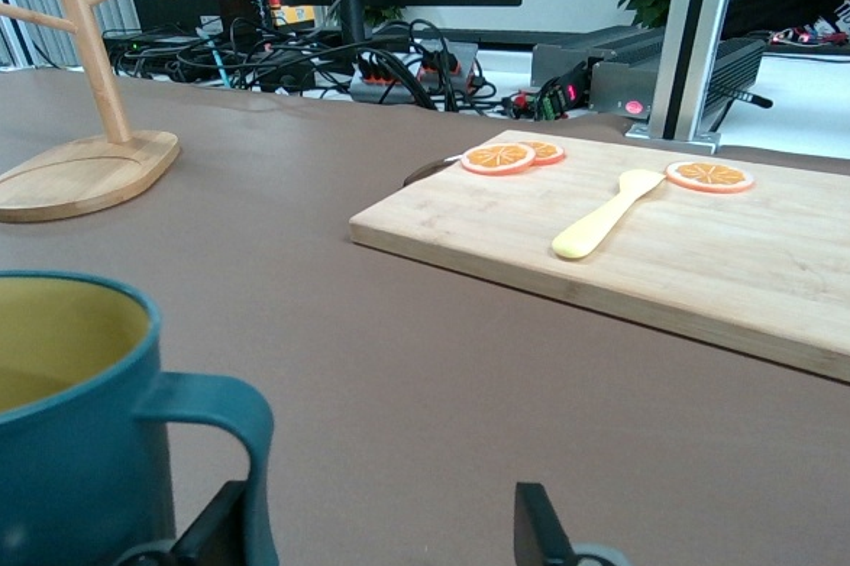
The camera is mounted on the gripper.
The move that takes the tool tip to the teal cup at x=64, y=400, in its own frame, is 52 millimetres left, 52 millimetres up and 62 millimetres back.
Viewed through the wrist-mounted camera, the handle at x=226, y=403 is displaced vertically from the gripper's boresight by 46 millimetres up.
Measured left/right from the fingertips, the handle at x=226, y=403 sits 31 millimetres left.
